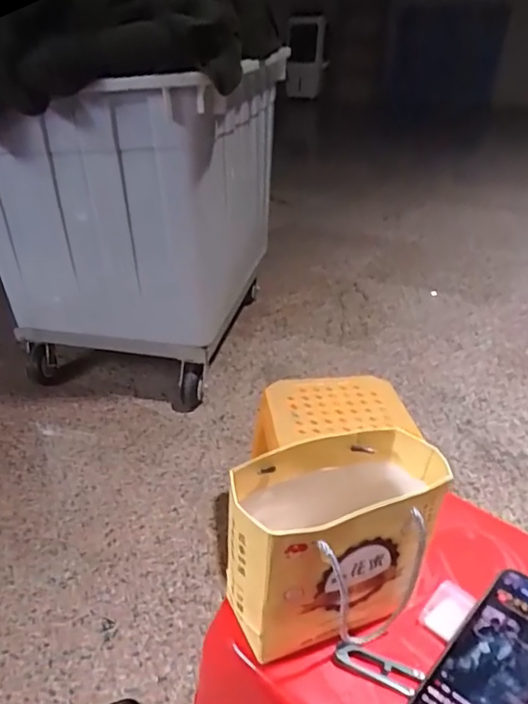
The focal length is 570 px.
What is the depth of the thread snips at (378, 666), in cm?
44.8
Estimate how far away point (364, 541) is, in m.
0.418
